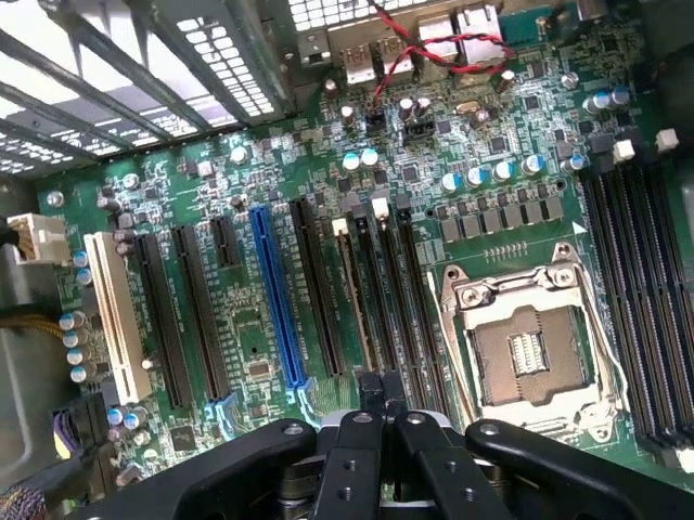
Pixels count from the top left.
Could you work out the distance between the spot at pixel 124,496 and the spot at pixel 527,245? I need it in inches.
Around 7.7 inches.

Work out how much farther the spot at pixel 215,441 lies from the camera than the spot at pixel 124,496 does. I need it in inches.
Around 5.7 inches, I think.

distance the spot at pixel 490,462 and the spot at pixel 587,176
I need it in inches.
About 6.4 inches.

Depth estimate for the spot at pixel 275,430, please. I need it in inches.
Estimated at 4.0 inches.

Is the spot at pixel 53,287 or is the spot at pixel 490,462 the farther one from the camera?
The spot at pixel 53,287, I'd say.

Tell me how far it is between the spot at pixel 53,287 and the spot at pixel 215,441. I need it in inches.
About 4.6 inches apart.

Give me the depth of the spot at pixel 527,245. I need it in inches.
Looks like 8.3 inches.

